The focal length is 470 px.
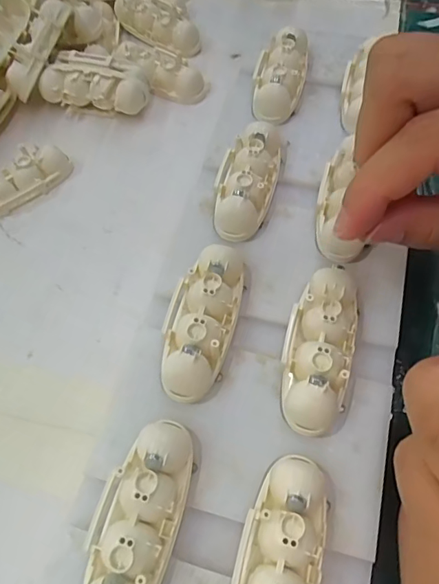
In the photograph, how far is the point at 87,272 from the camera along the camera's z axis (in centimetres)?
22.7

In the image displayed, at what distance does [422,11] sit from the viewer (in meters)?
0.31

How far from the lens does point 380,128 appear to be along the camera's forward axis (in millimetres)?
146

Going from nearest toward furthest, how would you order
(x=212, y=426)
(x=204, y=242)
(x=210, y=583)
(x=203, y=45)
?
(x=210, y=583) → (x=212, y=426) → (x=204, y=242) → (x=203, y=45)

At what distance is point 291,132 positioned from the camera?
23.4 cm

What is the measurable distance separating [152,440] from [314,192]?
13.4 centimetres

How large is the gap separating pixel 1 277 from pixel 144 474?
13.1cm

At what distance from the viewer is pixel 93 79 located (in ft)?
0.85

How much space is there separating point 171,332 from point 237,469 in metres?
0.05

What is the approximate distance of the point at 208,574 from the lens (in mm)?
147

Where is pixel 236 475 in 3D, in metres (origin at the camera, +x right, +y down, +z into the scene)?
(0.006, 0.063, 0.161)

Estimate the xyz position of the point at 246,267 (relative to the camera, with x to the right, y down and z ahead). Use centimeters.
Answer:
(1.2, -1.1, 20.1)

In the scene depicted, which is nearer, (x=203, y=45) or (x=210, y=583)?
(x=210, y=583)

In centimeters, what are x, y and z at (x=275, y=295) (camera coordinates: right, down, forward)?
(2.3, 0.2, 19.3)

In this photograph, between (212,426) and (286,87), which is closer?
(212,426)

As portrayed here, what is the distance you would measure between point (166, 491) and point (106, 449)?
3.0cm

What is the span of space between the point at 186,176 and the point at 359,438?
0.15 m

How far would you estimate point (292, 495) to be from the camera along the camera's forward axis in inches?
5.67

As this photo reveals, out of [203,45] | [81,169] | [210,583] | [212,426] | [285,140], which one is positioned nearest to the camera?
[210,583]

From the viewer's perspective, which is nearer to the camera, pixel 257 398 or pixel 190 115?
pixel 257 398

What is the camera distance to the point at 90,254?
233mm

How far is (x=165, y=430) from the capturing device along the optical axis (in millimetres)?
161

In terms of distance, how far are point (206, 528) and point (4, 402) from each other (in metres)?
0.10
